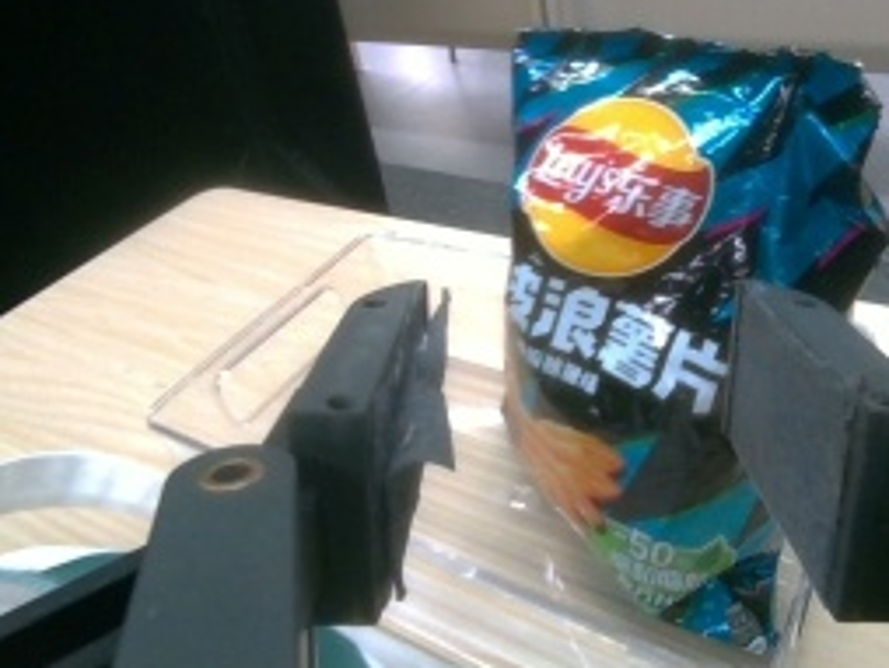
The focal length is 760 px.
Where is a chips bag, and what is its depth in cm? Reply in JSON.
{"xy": [691, 141], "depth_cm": 22.4}
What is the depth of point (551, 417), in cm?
26.2
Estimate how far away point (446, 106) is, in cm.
230.6
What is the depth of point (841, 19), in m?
1.293
